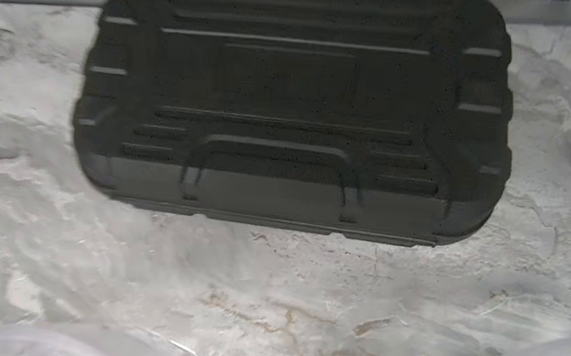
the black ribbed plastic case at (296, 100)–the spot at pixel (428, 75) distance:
74 mm
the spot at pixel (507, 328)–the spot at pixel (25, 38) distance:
402 mm
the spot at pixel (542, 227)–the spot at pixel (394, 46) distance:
149 mm
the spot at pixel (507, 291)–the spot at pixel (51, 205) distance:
312 mm
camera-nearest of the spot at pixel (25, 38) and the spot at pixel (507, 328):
The spot at pixel (507, 328)
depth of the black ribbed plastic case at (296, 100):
279 mm
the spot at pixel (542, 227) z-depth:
327 mm
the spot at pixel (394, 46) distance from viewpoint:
294 mm
